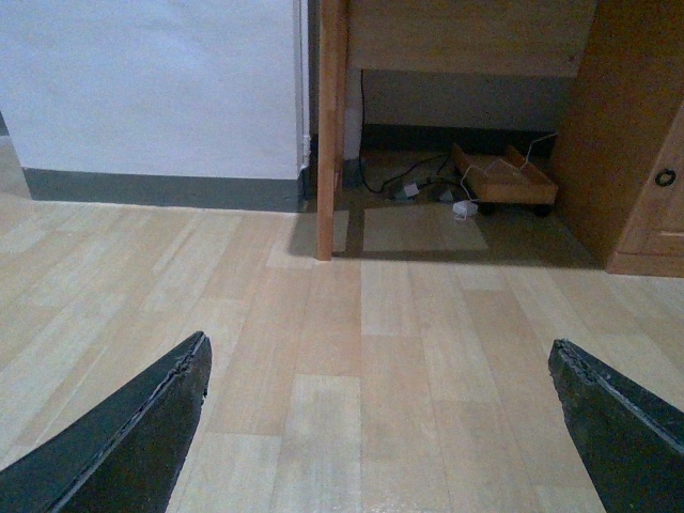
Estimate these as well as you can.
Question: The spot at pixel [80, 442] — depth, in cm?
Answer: approximately 6.5 centimetres

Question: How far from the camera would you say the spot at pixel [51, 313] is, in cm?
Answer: approximately 89.2 centimetres

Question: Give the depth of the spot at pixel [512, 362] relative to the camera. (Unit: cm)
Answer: approximately 81.6 centimetres

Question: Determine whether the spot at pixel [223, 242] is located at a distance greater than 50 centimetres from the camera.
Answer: yes

